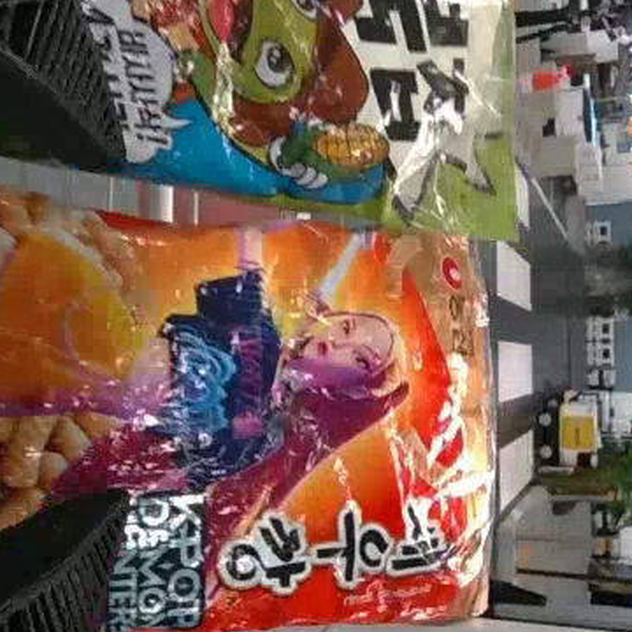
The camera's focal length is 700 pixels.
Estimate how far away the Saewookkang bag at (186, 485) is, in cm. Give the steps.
Physical size ~ 13.6 cm
Endpoints: (178, 626), (202, 227)
Size in the image = sqrt((202 - 178)**2 + (626 - 227)**2) = 400 px
Depth = focal length * physical size / size in the image = 700 * 13.6 / 400 = 23.8 cm
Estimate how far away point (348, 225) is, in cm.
26.8
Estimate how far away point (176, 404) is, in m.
0.23
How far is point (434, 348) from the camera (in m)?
0.27
